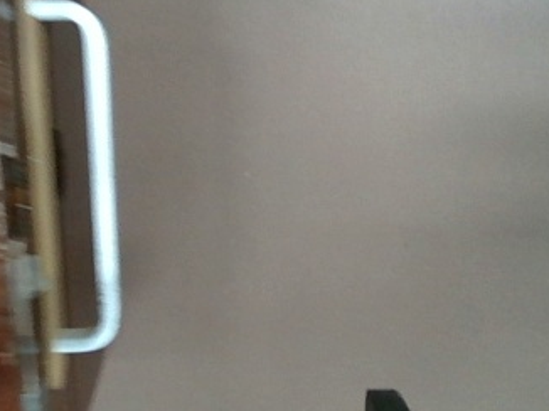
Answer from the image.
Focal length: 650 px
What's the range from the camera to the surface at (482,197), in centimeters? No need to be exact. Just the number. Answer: 48
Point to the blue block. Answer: Not found
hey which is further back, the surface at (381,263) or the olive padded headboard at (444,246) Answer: No olive padded headboard in this image
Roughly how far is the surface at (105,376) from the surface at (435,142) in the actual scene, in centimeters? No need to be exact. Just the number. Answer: 30
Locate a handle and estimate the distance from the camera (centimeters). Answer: (101,172), 29 centimeters
